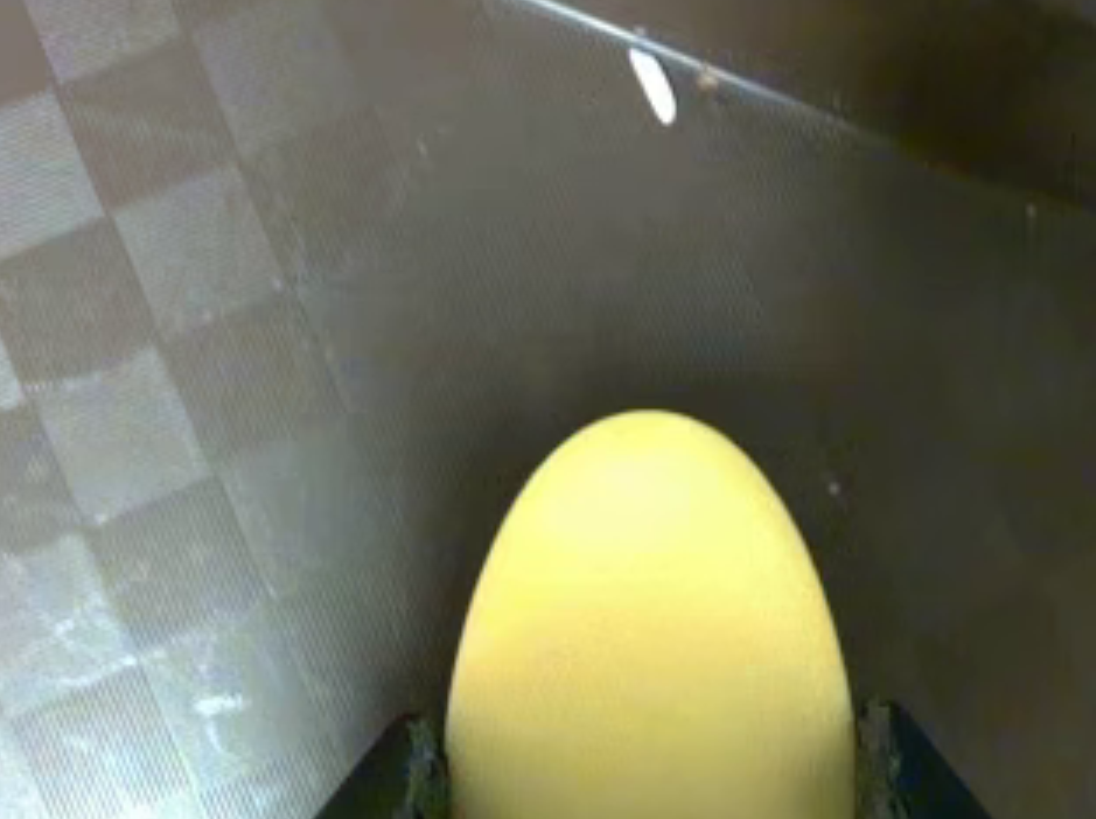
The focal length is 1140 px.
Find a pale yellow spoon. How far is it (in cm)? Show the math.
Position in the image: (653, 694)
Edges: (449, 720), (849, 720)
Apparent span = 849 - 449 = 400 px
True span ≈ 3.1 cm
Distance = focal length * true span / apparent span = 1140 * 3.1 / 400 = 8.8 cm
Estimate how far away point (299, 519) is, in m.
0.10
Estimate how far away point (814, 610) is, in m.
0.09
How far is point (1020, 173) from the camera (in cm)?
10.4
